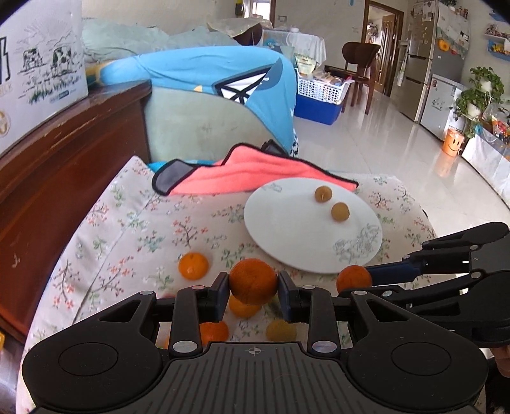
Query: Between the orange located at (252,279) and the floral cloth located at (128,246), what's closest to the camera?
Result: orange
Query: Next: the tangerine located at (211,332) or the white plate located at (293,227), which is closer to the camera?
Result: tangerine
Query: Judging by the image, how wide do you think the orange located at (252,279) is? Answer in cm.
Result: 3.0
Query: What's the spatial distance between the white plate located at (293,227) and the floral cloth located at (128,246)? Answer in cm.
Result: 23.1
